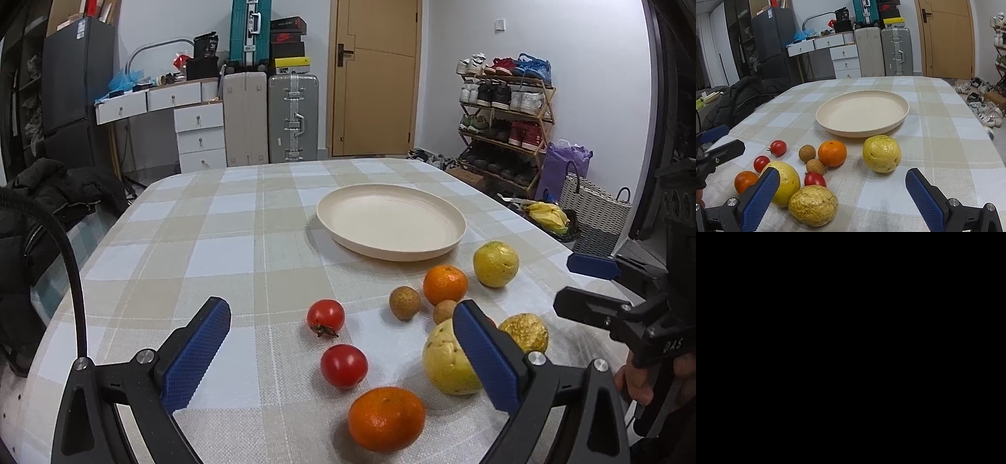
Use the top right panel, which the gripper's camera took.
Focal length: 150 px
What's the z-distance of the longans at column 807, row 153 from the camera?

The depth is 21.9 cm.

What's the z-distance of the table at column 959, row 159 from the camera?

The depth is 16.7 cm.

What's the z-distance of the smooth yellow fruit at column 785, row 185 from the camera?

The depth is 14.7 cm.

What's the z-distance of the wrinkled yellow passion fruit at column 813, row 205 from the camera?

The depth is 12.1 cm.

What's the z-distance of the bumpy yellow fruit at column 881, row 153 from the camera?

The depth is 16.5 cm.

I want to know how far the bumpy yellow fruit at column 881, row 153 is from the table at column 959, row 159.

Roughly 12.6 cm.

